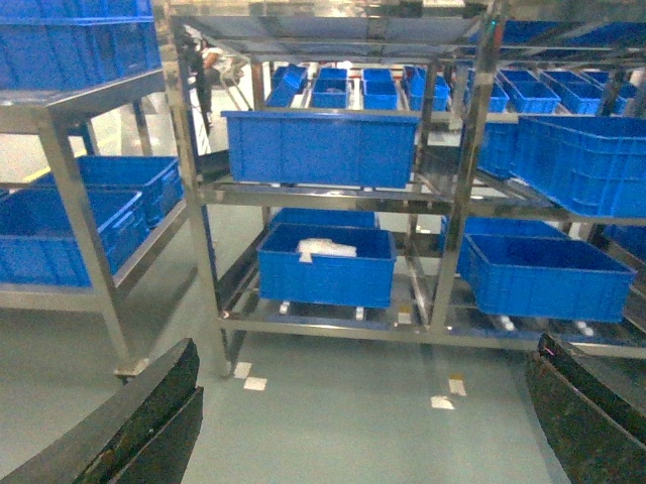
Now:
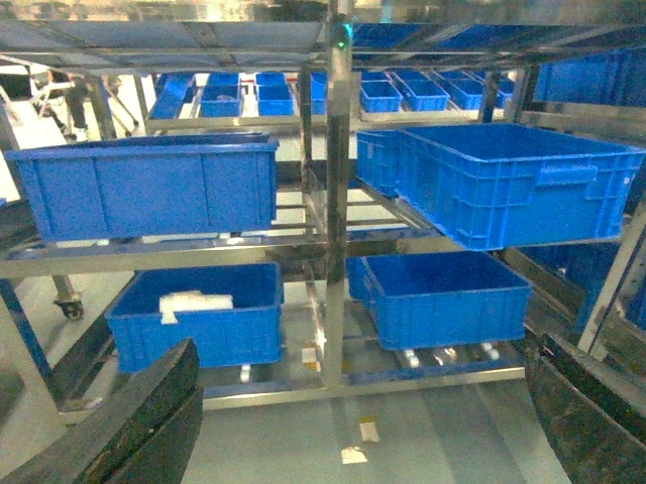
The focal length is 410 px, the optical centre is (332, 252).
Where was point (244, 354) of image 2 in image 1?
[360, 297]
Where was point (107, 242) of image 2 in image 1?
[278, 185]
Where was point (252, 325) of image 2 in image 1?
[371, 273]
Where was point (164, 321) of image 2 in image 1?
[301, 259]
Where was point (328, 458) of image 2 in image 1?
[419, 400]
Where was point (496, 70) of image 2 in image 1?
[621, 68]
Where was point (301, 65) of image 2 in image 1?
[433, 57]
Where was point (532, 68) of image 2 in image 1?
out of view
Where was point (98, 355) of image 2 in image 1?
[241, 282]
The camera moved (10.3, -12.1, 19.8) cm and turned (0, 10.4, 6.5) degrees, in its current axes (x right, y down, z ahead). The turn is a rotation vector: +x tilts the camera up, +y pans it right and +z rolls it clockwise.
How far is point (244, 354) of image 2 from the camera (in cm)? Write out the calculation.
Match in image 1: (360, 297)
Lens distortion: small
Corrected for the turn = (360, 297) rotated by (0, -10.4, -6.5) degrees = (290, 298)
Parallax in y = 298 − 354 = -56 px
Pixels from centre = 298 − 252 = 46 px
Depth = (focal length × move down − pixels from centre × move ahead) / parallax = (410 × (-12.1) − 46 × 19.8) / (-56) = (-4961 − 910.8) / (-56) = -5871.8 / (-56) = 104.9 cm
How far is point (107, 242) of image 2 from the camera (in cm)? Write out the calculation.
Match in image 1: (278, 185)
Lens distortion: small
Corrected for the turn = (278, 185) rotated by (0, -10.4, -6.5) degrees = (192, 193)
Parallax in x = 192 − 107 = 85 px
Pixels from centre = 192 − 332 = -140 px
Depth = (focal length × move right − pixels from centre × move ahead) / parallax = (410 × 10.3 − (-140) × 19.8) / 85 = (4223 − (-2772)) / 85 = 6995 / 85 = 82.3 cm
